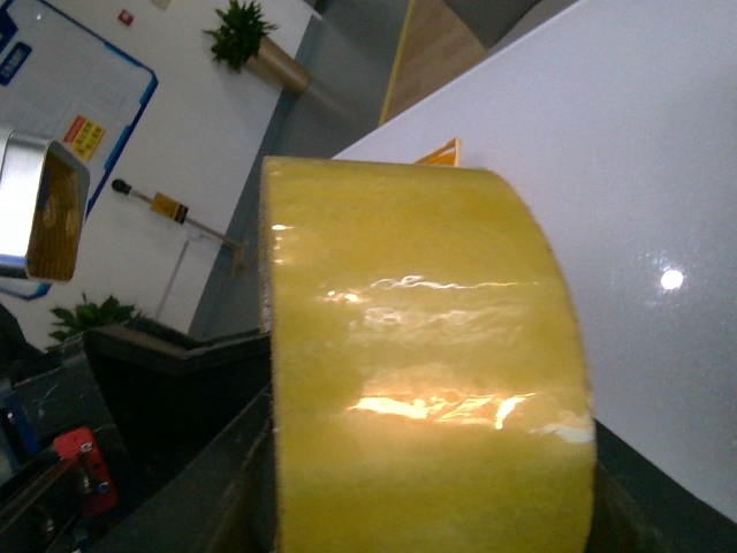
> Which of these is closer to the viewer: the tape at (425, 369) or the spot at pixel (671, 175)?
The tape at (425, 369) is closer.
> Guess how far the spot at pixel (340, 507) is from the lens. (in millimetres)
62 millimetres from the camera.
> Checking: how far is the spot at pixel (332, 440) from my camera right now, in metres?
It's 0.062 metres away.
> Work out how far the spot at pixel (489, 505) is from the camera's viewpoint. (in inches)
It's about 2.5 inches away.
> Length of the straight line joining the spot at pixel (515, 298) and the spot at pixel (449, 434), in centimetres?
Best guess: 2.3 centimetres.
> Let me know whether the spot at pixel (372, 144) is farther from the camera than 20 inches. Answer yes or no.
yes
